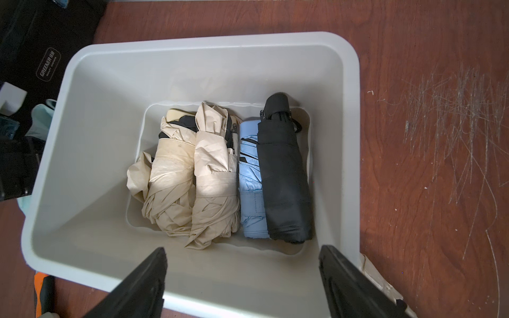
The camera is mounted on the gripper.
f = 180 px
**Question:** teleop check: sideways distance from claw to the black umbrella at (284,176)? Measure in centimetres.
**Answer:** 3.8 cm right

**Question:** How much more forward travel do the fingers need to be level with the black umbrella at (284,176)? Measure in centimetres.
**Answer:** 10.0 cm

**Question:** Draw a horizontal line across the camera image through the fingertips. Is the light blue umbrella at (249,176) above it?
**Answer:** yes

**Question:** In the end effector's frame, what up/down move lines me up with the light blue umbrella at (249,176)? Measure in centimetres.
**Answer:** 4.2 cm down

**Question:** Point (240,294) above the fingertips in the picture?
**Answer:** no

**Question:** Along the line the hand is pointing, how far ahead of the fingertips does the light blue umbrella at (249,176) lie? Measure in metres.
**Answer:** 0.144 m

